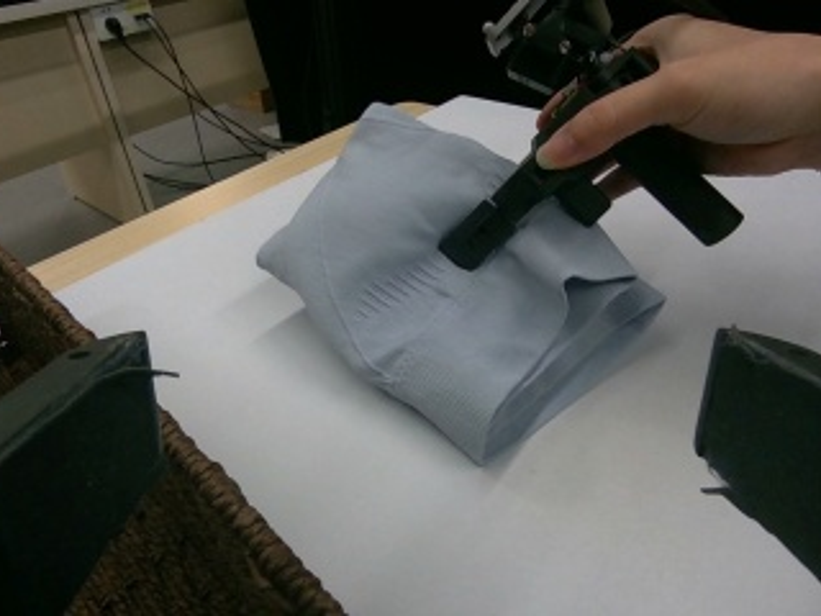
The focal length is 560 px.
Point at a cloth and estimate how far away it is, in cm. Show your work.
Pixel: (416, 309)
Opposite edges: (321, 180), (588, 385)
Size in the image = sqrt((588 - 321)**2 + (385 - 180)**2) = 337 px
Real size ~ 19.7 cm
Depth = focal length * real size / size in the image = 560 * 19.7 / 337 = 32.7 cm
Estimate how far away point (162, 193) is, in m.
2.029
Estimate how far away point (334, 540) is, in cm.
25.0
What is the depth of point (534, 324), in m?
0.298
